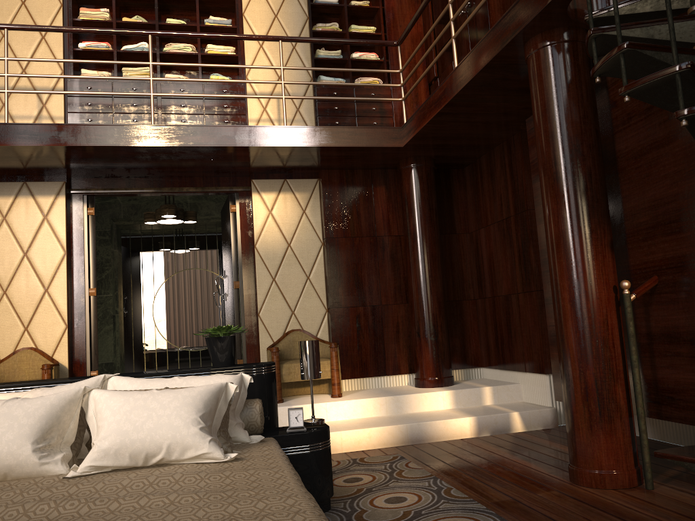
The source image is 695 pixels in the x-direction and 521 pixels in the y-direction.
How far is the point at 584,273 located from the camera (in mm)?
2840

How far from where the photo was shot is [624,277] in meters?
3.04

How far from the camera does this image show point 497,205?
4.96m

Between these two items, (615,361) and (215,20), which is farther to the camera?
(215,20)

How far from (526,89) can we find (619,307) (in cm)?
157

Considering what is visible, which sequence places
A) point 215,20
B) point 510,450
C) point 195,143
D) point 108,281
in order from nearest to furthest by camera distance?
point 510,450 → point 195,143 → point 215,20 → point 108,281

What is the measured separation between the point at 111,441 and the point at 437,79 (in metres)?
4.59

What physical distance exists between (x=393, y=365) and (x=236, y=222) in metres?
1.85

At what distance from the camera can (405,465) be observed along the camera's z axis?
3440 millimetres

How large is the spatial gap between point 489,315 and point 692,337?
2593mm

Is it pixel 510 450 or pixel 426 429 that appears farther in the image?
pixel 426 429

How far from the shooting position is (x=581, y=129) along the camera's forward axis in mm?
2911

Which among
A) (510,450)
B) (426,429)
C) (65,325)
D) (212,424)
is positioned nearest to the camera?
(212,424)

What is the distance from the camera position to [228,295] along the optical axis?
18.5 ft

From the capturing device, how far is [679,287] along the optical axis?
2683mm

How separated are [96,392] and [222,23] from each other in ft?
14.0

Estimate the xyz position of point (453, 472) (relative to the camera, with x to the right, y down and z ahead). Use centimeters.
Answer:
(57, 114, 323)

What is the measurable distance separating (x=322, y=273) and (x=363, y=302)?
1.44 ft

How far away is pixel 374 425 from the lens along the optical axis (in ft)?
13.4

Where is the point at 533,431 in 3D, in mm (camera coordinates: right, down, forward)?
(1303, 1199, 4226)

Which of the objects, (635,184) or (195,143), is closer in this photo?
(635,184)

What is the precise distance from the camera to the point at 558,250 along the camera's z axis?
292cm

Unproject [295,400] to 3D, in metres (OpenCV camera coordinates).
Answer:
(-0.40, 1.08, 4.65)
